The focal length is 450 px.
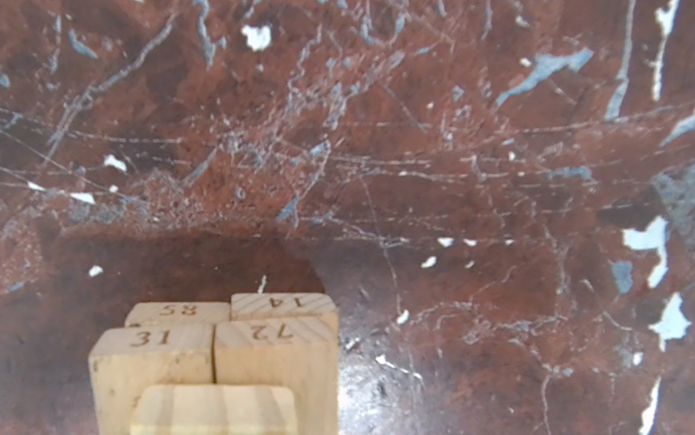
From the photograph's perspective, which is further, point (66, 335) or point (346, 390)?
point (346, 390)

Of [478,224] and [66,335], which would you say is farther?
[478,224]

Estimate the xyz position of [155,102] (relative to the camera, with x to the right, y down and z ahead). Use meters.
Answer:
(-0.045, -0.025, 0.101)

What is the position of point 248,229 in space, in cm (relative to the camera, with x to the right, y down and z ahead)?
(-2.5, 0.3, 11.0)

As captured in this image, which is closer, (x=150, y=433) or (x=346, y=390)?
(x=150, y=433)

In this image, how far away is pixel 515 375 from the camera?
0.439ft

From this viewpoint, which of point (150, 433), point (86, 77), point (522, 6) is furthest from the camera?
point (522, 6)

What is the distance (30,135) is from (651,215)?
15.4cm

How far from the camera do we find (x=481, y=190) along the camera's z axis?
124mm

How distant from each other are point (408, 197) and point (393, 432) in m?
0.062

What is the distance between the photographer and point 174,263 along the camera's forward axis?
107mm

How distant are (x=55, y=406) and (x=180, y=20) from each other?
98mm

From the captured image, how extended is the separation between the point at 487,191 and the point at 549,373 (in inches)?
2.03

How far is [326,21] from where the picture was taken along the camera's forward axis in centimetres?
10.9

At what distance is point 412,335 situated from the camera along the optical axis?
125 mm

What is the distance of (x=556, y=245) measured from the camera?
5.14 inches

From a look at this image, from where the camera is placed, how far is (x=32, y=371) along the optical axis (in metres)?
0.100

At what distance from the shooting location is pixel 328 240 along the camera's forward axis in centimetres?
11.6

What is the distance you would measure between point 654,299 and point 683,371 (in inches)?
0.91

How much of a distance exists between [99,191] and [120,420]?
0.051m

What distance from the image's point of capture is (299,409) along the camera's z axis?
8.7 centimetres

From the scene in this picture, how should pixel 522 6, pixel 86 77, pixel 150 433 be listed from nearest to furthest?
1. pixel 150 433
2. pixel 86 77
3. pixel 522 6

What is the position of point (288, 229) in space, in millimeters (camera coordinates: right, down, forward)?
(-15, 3, 113)
